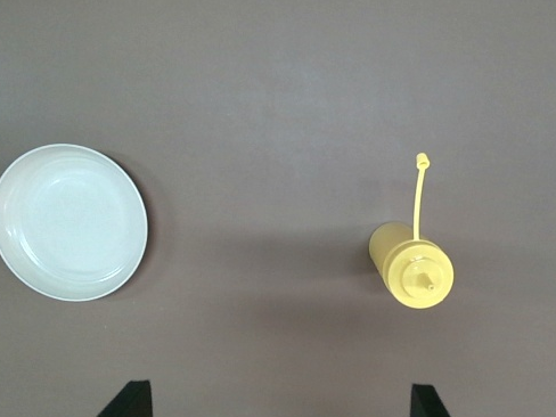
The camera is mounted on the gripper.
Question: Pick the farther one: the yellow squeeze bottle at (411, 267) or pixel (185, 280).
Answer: pixel (185, 280)

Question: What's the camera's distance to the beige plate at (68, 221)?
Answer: 58.9 centimetres

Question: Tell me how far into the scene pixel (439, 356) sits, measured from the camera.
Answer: 56.4 centimetres

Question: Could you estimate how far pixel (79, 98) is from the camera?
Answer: 57.9 centimetres

